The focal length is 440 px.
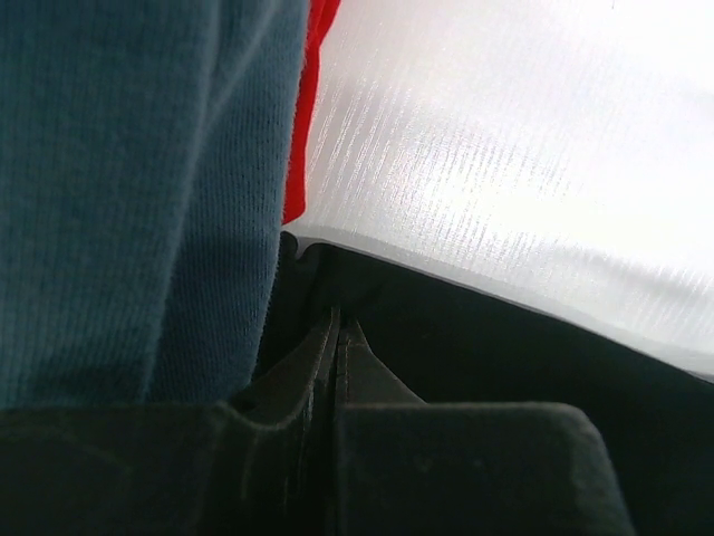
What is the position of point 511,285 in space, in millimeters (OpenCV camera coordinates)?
(57, 5, 165)

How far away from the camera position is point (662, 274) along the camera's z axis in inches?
6.85

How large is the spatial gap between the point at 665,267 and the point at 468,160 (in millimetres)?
96

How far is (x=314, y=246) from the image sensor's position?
0.15 meters

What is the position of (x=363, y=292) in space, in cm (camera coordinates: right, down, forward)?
(0.1, 0.6, 14.9)

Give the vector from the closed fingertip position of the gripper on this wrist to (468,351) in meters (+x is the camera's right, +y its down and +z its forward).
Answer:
(0.044, 0.009, 0.004)

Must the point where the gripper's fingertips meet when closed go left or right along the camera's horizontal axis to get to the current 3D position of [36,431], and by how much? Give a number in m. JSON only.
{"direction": "left", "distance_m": 0.018}

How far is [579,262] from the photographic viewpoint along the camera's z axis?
0.547ft

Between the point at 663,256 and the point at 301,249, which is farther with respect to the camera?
the point at 663,256

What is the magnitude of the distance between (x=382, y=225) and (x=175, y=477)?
0.413 feet

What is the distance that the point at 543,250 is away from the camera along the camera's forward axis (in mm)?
163

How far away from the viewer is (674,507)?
0.17 metres

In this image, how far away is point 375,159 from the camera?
0.14 meters

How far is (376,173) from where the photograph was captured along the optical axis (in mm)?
146

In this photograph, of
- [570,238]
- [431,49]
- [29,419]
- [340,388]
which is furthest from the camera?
[570,238]

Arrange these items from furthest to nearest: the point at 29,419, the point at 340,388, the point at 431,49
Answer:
1. the point at 431,49
2. the point at 340,388
3. the point at 29,419

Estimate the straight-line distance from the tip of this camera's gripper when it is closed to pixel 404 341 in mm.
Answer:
22

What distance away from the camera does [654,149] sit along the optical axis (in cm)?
16.0

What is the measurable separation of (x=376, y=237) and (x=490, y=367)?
61mm

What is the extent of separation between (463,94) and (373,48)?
3.3 centimetres

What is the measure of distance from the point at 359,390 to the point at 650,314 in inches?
5.99

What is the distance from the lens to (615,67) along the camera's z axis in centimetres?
14.9

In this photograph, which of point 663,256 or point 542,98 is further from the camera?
point 663,256

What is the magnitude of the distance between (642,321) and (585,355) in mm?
38

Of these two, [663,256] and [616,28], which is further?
[663,256]

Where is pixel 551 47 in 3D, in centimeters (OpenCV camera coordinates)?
(6.4, -7.5, 14.4)

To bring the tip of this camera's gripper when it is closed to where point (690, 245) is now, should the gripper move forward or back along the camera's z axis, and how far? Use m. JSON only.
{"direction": "forward", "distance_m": 0.024}
